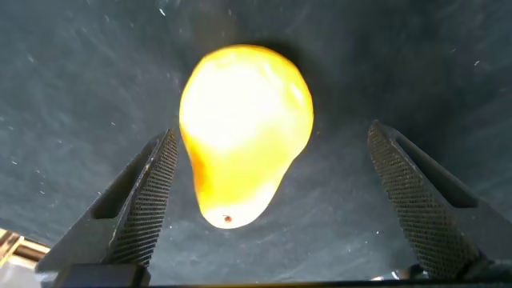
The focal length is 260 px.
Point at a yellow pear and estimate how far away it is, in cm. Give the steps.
Position in the image: (246, 105)
Edge pixels: (186, 148), (313, 117)
Size in pixels = sqrt((313 - 186)**2 + (148 - 117)**2) = 131 px
Actual size ~ 6.1 cm
Distance = focal length * actual size / size in pixels = 260 * 6.1 / 131 = 12.1 cm
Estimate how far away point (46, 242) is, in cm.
26.7
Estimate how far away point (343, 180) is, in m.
0.20
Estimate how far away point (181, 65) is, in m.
0.15
